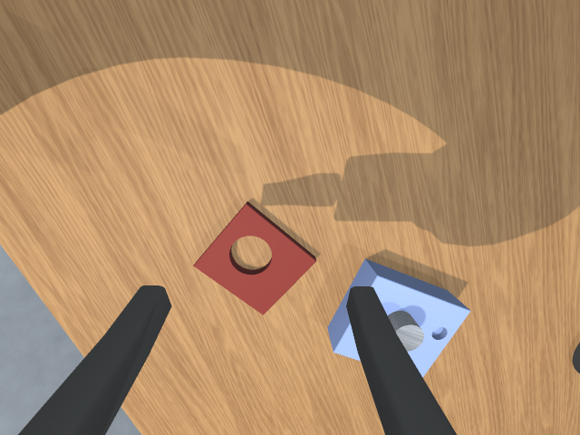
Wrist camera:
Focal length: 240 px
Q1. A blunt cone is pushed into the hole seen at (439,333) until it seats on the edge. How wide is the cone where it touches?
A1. approx. 0.5 inches

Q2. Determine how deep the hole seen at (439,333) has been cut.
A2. approx. 0.2 inches

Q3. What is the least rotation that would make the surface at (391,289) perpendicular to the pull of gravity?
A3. approx. 0 degrees

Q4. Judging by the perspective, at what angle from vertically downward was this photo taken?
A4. approx. 16 degrees

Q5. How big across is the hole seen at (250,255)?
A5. approx. 1.2 inches

